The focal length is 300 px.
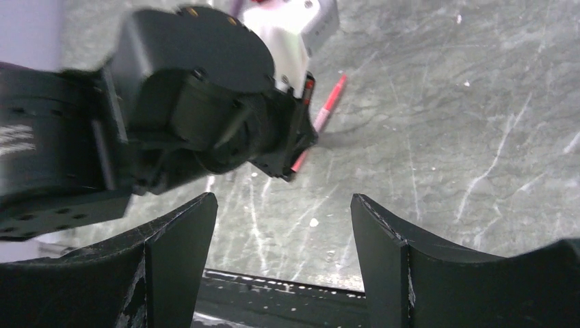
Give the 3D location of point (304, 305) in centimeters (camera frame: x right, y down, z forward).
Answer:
(1.1, 17.0, 35.0)

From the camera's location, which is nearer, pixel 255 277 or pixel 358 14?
pixel 358 14

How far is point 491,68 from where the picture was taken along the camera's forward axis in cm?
27.6

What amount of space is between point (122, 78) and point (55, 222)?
0.081 m

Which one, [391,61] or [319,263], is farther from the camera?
[319,263]

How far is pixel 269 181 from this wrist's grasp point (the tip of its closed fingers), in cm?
24.0

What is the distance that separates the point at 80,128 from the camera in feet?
0.507

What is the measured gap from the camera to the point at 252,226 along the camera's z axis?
1.302 feet

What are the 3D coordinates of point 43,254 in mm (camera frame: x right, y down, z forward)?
(-578, 211, 673)

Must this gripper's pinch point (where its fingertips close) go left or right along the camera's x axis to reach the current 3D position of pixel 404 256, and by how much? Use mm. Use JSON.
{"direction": "right", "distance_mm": 34}

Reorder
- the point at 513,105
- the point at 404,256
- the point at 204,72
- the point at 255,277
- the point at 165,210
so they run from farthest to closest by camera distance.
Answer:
the point at 165,210 → the point at 255,277 → the point at 513,105 → the point at 204,72 → the point at 404,256

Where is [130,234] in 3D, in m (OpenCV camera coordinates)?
(-0.053, 0.023, 0.094)

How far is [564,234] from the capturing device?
0.243 meters

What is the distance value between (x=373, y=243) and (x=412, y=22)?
0.292 m

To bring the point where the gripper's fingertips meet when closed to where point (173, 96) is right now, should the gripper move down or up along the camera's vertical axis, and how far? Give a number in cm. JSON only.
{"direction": "up", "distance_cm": 4.9}

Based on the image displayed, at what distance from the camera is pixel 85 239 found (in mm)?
598

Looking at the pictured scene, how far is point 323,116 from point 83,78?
0.803 ft

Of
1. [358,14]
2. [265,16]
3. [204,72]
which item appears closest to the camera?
[204,72]

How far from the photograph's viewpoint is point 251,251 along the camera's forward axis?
1.295 feet

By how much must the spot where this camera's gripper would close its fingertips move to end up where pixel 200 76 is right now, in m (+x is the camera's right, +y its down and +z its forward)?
(-0.035, -0.055, -0.023)

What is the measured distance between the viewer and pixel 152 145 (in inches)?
5.95

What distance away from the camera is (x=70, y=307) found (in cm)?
5.6

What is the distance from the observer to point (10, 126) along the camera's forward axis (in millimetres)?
133

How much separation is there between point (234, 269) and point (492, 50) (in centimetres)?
39.0

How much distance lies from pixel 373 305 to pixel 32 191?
0.150 meters

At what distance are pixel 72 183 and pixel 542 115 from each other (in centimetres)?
34.5

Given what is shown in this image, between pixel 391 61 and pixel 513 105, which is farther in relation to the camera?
pixel 391 61
